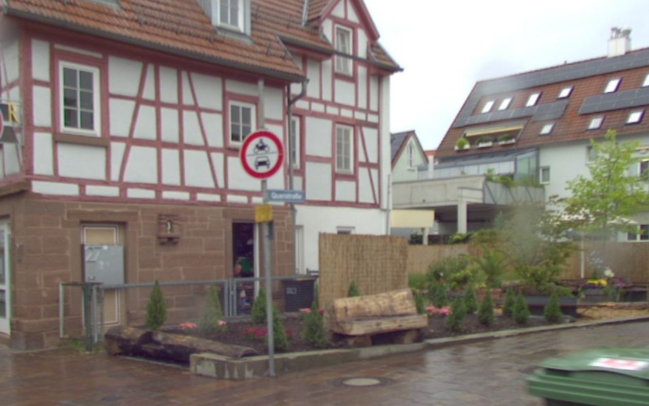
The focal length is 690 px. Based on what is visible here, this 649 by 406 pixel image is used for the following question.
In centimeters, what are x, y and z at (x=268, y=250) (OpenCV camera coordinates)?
(-128, 105, 1559)

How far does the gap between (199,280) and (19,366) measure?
402cm

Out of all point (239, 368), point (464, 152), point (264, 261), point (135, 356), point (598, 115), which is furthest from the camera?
point (464, 152)

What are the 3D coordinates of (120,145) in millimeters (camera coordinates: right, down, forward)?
(-3874, -1064, 13021)

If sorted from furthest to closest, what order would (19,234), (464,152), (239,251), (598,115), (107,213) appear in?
(464,152) → (598,115) → (239,251) → (107,213) → (19,234)

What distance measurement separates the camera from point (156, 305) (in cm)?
1332

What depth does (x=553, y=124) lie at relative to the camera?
46.0 m

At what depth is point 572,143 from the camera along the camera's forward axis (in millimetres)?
43982

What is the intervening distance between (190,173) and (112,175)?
5.97ft

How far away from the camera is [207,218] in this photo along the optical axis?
14.4m

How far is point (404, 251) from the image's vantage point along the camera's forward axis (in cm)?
1741

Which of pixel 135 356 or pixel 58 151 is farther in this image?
pixel 58 151

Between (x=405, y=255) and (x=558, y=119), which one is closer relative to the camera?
(x=405, y=255)

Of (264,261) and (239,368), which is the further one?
(264,261)

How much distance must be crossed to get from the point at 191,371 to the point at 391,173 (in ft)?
42.2

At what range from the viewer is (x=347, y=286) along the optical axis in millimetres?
15375

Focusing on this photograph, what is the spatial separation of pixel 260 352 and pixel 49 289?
519cm

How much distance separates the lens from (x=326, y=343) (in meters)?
9.49

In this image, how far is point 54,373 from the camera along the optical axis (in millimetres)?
11641

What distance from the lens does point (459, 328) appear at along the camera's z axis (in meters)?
11.5

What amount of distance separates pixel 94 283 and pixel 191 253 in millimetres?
2238

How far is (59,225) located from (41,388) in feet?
9.21

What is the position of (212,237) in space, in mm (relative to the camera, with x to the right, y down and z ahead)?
(-2372, 712, 14458)
